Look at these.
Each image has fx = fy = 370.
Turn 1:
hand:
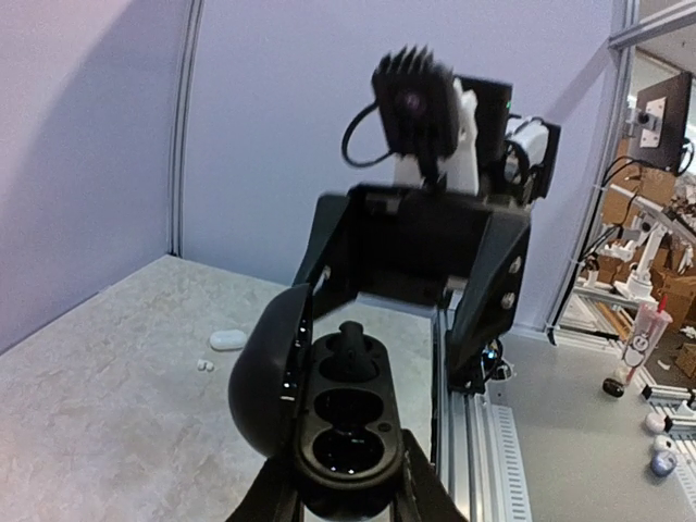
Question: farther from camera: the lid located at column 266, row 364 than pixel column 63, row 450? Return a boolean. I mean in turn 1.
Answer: false

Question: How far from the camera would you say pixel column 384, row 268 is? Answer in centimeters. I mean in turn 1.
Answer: 22.1

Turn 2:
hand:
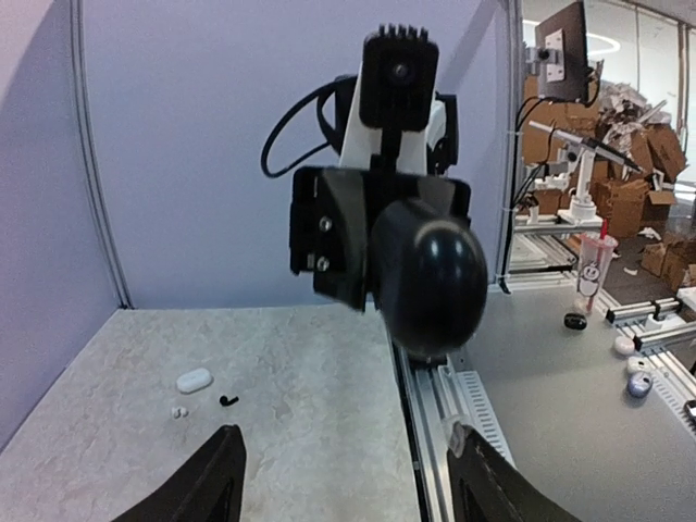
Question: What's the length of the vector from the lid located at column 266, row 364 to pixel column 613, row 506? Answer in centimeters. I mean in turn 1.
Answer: 59.7

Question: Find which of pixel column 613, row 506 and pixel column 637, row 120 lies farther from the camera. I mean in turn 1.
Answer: pixel column 637, row 120

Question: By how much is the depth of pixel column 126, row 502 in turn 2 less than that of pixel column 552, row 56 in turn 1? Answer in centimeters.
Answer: 26.7

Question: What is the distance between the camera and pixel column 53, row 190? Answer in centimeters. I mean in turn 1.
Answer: 52.8

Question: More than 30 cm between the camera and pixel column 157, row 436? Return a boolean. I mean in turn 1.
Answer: true

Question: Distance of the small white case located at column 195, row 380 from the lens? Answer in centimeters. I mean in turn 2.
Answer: 60.7

